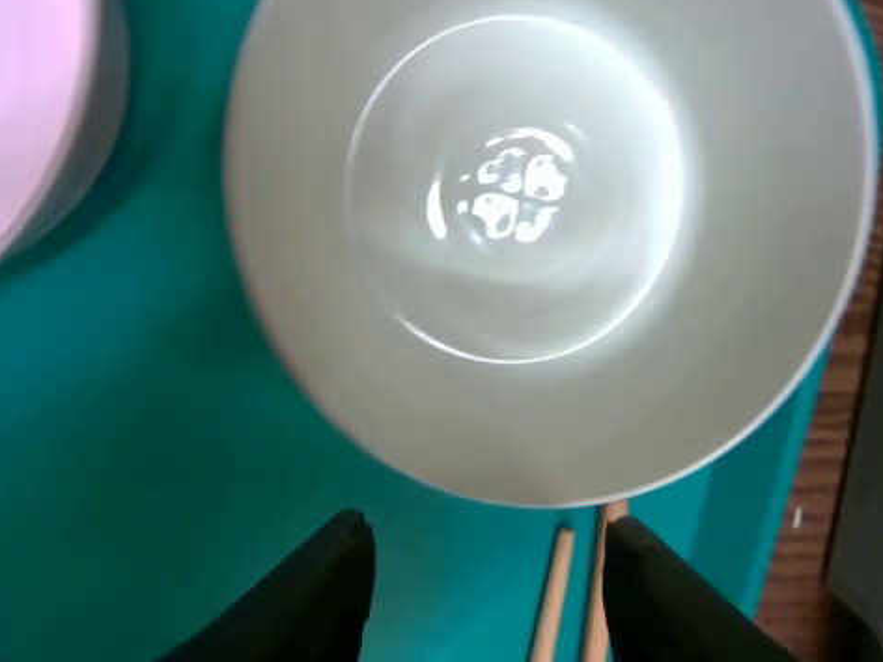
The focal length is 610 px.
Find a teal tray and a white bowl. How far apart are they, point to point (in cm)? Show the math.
Teal tray: at (122, 465), depth ≈ 14.8 cm
White bowl: at (553, 174), depth ≈ 14.4 cm
Gap in the image plane ≈ 12.7 cm
Depth gap = 14.8 - 14.4 = 0.4 cm
Distance = sqrt(gap in the image plane^2 + depth gap^2) = sqrt(12.7^2 + 0.4^2) = 12.7 cm
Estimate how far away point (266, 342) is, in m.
0.148
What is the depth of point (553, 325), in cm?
14.9
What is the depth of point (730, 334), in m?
0.130
